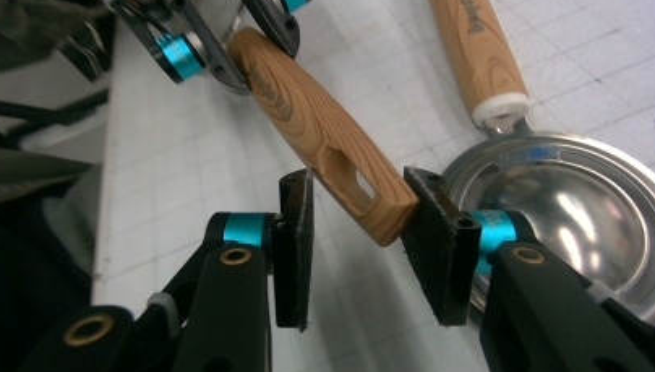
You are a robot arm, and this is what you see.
In this photo, of the point at 646,13 and the metal ladle at 561,207, the more distant one is the point at 646,13.
Along the camera's viewing axis, the point at 354,244 is 12.7 centimeters out.
The distance from the camera to the point at 363,288 comes out to 11.8 centimeters.
In this image, the depth of the point at 200,44 is roughly 13.1 centimeters.
The point at 467,361 lies at roughly 10.1 centimeters from the camera.
From where the picture was taken, the point at 198,75 is about 20.3 centimeters away.
